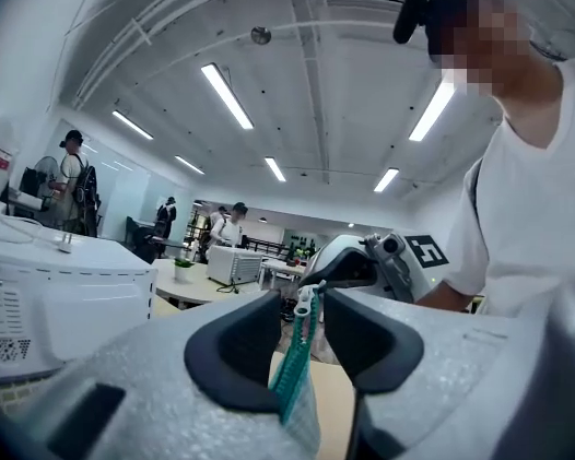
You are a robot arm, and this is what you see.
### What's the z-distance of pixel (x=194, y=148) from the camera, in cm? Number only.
498.9

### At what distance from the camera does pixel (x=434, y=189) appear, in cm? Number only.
318.1

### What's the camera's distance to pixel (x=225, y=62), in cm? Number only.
184.8

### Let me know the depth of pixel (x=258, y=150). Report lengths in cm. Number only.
453.2

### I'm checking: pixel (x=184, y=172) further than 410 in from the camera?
No

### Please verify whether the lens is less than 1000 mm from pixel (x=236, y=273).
No

